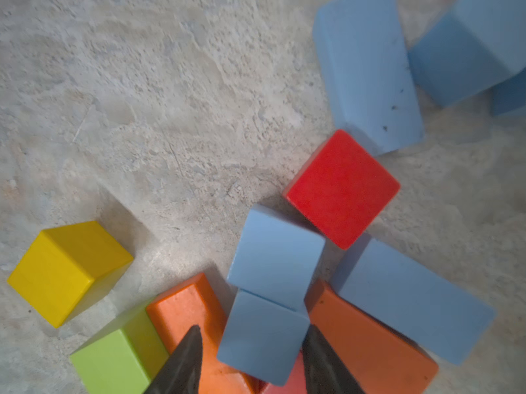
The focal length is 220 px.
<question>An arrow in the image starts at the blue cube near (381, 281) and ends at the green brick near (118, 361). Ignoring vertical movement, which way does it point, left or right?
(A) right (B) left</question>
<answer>B</answer>
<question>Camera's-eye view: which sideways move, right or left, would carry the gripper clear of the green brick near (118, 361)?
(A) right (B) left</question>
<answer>A</answer>
